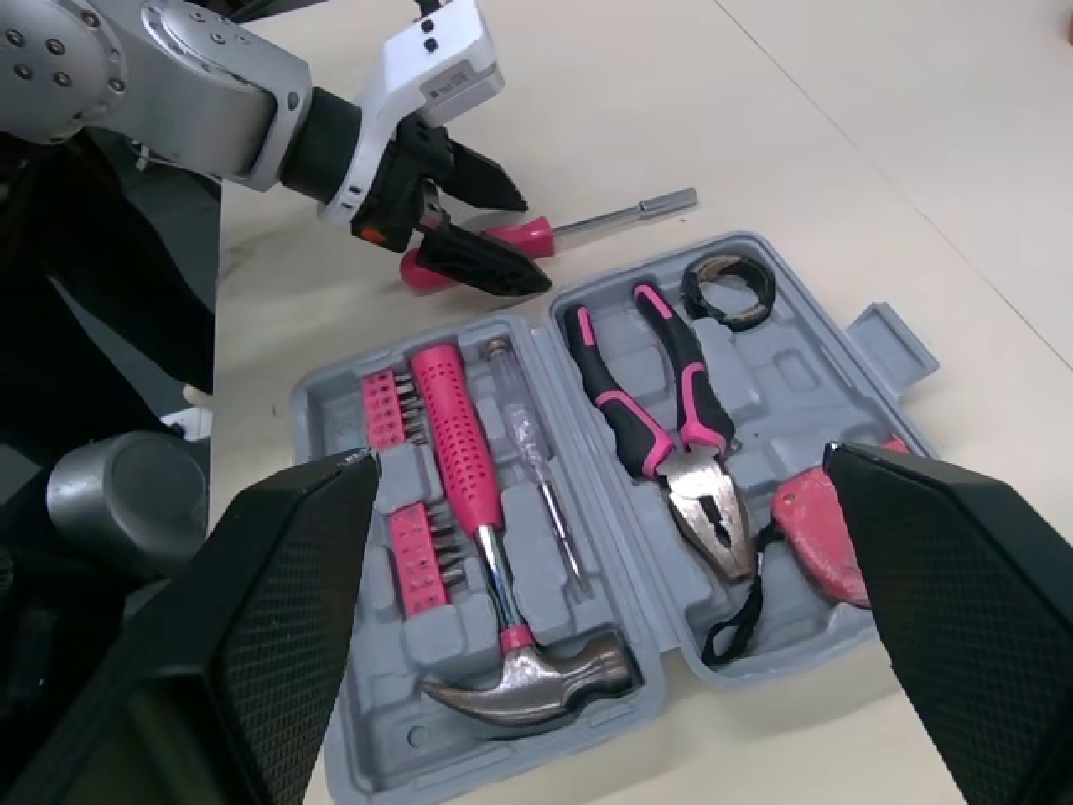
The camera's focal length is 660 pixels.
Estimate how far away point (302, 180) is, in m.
0.30
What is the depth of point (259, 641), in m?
0.06
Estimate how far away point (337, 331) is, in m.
0.37
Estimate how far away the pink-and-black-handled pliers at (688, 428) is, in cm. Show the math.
Actual size ≈ 4.7 cm
Edges: (621, 458), (725, 412)
Size in the image = sqrt((725 - 621)^2 + (458 - 412)^2) = 114 px
Depth = focal length * actual size / size in the image = 660 * 4.7 / 114 = 27.2 cm
